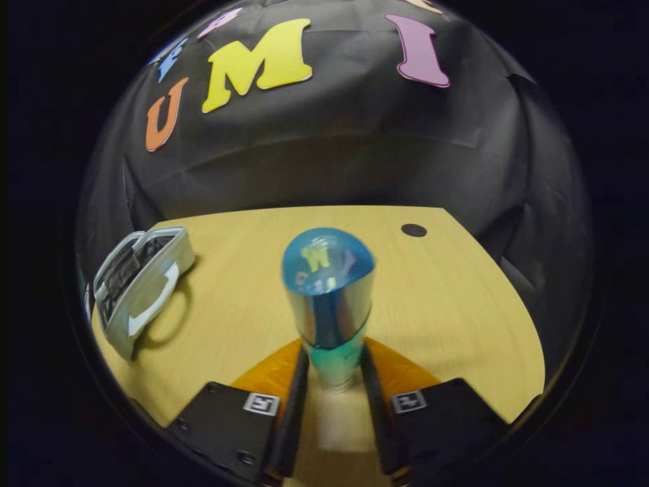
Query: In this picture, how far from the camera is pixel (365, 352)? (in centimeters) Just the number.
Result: 11.7
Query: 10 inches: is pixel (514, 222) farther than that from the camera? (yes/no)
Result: Yes.
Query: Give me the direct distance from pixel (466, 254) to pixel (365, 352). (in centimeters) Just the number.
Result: 32.3
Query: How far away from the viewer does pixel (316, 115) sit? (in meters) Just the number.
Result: 0.429
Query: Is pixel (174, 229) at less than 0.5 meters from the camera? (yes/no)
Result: Yes.
